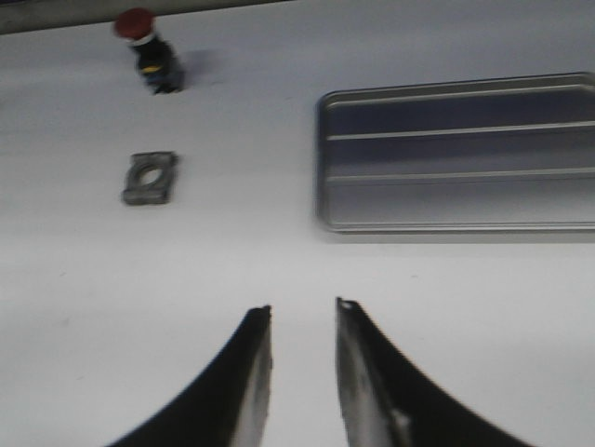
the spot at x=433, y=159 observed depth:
37 cm
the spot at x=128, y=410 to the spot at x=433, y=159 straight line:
29 cm
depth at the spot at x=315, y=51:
46 cm
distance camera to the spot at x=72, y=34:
55 cm
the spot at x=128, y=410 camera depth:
31 cm
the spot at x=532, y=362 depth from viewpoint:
28 cm
